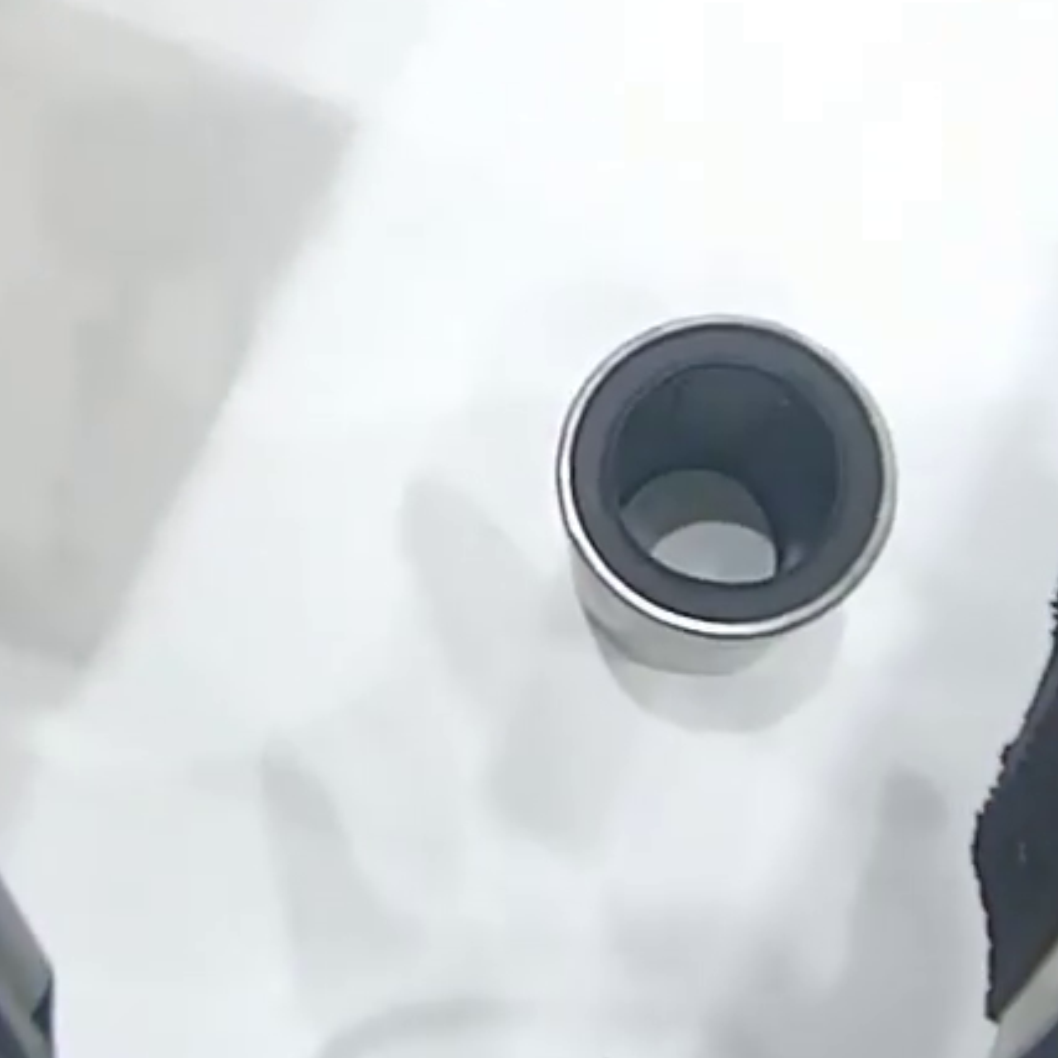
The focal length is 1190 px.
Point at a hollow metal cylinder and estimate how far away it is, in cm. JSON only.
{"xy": [727, 427], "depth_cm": 20.8}
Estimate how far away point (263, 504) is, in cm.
26.0
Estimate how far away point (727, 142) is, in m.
0.272
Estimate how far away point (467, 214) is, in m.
0.274
